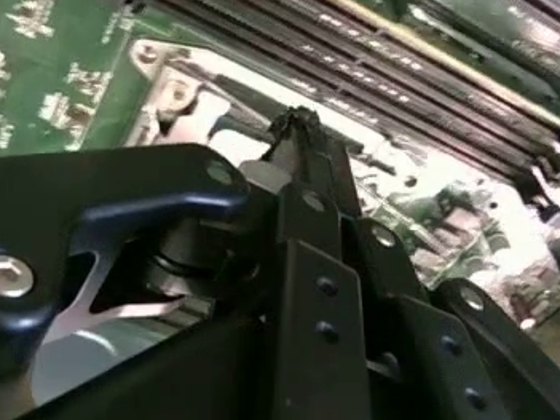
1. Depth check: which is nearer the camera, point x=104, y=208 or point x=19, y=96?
point x=104, y=208
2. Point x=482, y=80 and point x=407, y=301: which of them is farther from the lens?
point x=482, y=80
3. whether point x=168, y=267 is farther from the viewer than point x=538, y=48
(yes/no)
no
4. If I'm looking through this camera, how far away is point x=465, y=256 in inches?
9.3
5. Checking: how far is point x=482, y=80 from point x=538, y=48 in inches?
1.6
